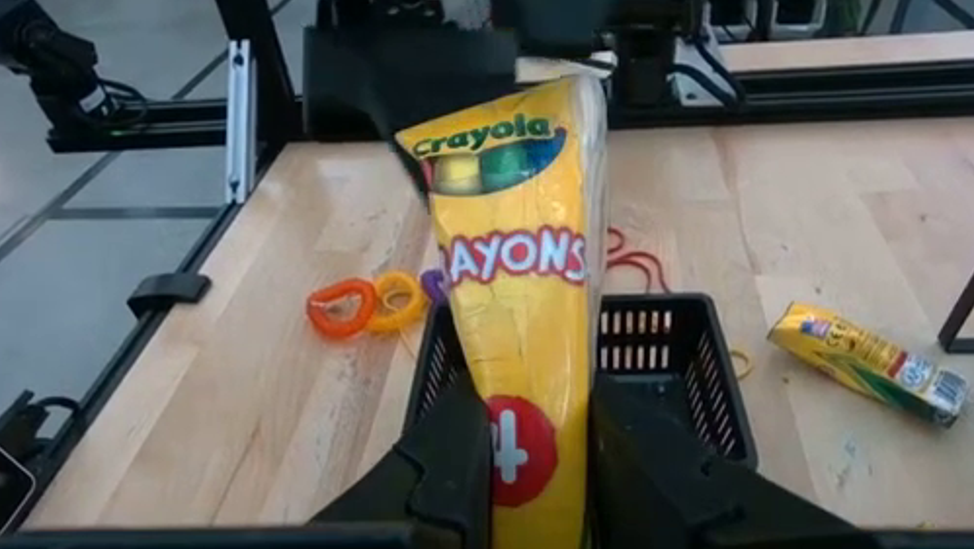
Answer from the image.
The distance between the camera and the black basket near [664, 354] comes out to 0.363m.
The breadth of the yellow packet near [871, 366] is about 0.030m.
Between the yellow packet near [871, 366] and the yellow crayon pack near [512, 155], the one lying at greater depth is the yellow packet.
The distance of the black basket near [664, 354] from the yellow packet near [871, 366] is about 0.106m.
